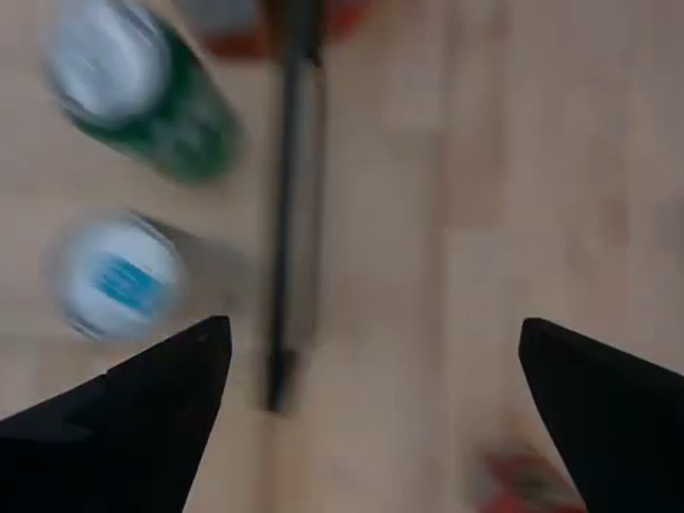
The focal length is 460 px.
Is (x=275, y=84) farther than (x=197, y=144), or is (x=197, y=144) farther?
(x=275, y=84)

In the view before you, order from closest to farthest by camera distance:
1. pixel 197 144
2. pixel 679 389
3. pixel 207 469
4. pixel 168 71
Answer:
1. pixel 679 389
2. pixel 168 71
3. pixel 197 144
4. pixel 207 469

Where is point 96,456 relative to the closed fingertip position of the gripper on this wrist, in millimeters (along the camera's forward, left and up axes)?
(-53, 40, -5)

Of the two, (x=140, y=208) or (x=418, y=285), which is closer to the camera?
(x=140, y=208)

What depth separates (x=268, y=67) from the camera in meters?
0.32

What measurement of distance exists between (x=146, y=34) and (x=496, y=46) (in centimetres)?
27.3

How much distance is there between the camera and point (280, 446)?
0.35 meters

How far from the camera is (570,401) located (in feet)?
0.29

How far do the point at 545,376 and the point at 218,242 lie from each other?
25.4 cm

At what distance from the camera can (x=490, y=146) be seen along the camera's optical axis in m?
0.36

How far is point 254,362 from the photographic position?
0.35 m

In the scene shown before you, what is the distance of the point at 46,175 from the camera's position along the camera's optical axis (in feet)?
1.04

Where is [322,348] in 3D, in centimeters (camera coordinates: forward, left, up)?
(35.1, 1.5, -7.0)

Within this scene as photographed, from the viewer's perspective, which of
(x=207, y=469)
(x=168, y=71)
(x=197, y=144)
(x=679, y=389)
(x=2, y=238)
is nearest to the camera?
(x=679, y=389)

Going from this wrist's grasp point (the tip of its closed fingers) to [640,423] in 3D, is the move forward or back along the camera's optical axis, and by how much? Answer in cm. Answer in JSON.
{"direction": "back", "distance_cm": 3.8}

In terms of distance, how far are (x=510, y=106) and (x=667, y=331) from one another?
0.21m

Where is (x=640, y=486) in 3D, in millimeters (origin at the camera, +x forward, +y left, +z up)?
(71, -47, -36)

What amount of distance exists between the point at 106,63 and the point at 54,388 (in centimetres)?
27.0

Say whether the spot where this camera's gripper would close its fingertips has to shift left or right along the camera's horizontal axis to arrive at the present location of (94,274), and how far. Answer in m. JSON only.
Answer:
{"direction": "left", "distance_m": 0.105}

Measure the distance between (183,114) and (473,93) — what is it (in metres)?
0.23

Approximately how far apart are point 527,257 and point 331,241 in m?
0.15

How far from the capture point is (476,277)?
353 mm

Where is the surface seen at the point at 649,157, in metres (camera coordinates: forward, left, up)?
(0.354, -0.236, 0.076)

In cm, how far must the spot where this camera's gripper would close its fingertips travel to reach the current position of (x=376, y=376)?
25.1

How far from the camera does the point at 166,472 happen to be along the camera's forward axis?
0.247 ft

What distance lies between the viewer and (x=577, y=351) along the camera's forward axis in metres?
0.09

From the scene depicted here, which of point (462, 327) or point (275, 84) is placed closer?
point (275, 84)
